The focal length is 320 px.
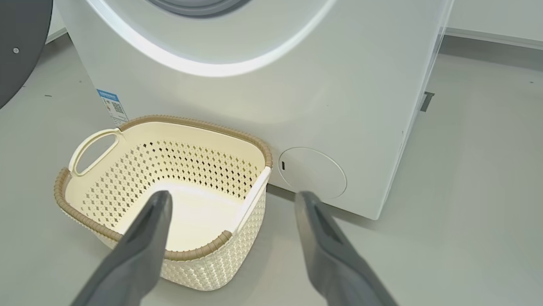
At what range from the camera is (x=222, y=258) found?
1.234ft

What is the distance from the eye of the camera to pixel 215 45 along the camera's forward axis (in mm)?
451

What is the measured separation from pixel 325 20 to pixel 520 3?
67.8 centimetres

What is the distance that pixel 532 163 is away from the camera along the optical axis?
0.650 meters

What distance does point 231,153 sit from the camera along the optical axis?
1.695 feet

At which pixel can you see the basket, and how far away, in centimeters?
[195,127], 51.5 centimeters

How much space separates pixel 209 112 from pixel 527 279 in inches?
20.41

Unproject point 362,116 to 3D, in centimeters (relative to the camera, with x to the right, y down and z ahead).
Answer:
(10.7, -4.3, 41.5)

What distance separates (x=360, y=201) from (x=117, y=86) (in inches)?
18.47

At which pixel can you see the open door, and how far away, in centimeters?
(2, 68), 40.3 centimeters

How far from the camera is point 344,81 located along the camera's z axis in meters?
0.397

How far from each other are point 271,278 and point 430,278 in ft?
0.737

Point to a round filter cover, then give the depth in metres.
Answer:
[312, 172], 0.506 metres

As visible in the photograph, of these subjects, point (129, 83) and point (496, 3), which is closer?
point (129, 83)

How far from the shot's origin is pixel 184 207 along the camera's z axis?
56.2cm

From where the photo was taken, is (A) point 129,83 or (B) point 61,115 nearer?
(A) point 129,83

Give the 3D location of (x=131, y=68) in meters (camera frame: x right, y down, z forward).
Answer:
(-0.237, -0.144, 0.527)

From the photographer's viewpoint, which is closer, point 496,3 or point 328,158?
point 328,158

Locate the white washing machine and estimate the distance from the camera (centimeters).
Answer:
(324, 68), 39.6 centimeters

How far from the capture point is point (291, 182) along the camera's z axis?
1.771ft

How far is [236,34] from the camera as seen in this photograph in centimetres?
43.0
